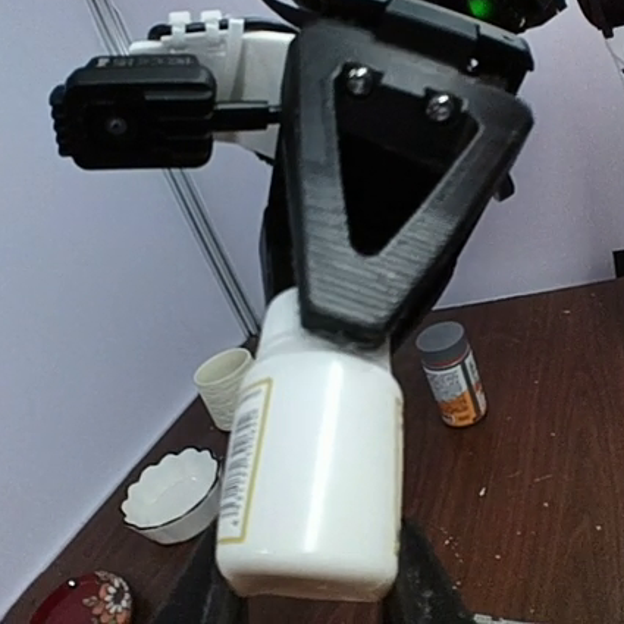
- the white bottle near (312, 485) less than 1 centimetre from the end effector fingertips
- No
